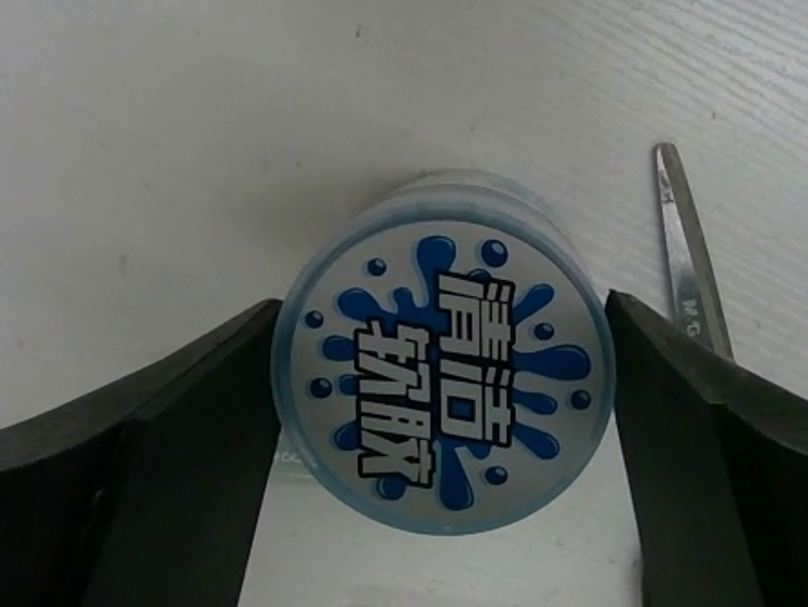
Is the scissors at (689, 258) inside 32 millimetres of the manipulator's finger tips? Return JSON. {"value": false}
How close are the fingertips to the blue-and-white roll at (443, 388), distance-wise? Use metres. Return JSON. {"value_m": 0.021}
